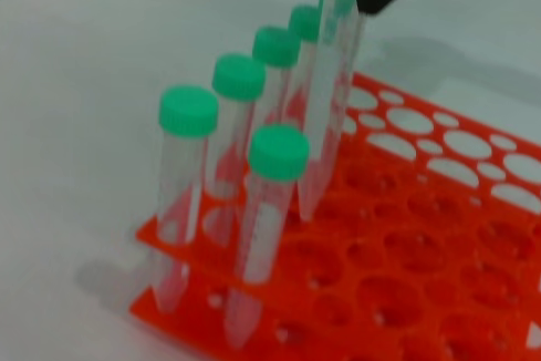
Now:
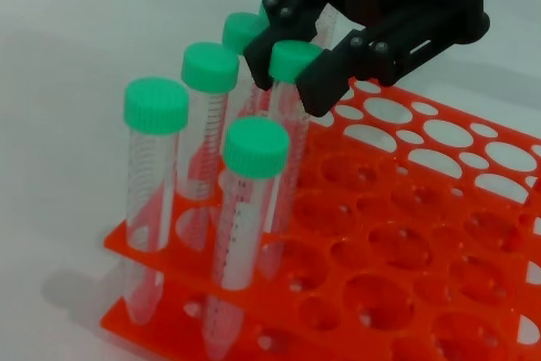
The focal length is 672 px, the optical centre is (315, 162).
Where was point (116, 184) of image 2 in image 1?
[148, 181]
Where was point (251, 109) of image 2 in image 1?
[277, 116]
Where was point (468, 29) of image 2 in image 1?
moved
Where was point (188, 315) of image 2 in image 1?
[211, 305]
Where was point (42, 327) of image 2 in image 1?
[76, 311]
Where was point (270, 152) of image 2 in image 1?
[291, 157]
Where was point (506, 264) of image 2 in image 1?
[516, 271]
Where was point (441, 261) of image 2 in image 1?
[452, 266]
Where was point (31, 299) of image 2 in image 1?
[66, 285]
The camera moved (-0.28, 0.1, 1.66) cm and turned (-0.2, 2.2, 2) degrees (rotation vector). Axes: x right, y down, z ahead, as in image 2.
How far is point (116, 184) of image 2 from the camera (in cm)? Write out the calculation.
Match in image 1: (148, 181)
Lens distortion: small
Corrected for the turn = (148, 181) rotated by (0.2, -2.2, -2) degrees = (121, 185)
Shift in x = 121 - 116 = 5 px, too small to triangulate
Depth by eye ≈ 35.9 cm
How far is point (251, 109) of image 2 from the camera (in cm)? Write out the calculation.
Match in image 1: (277, 116)
Lens distortion: small
Corrected for the turn = (277, 116) rotated by (0.2, -2.2, -2) degrees = (249, 115)
Shift in y = 115 - 109 = 6 px, too small to triangulate
Depth by eye ≈ 31.0 cm
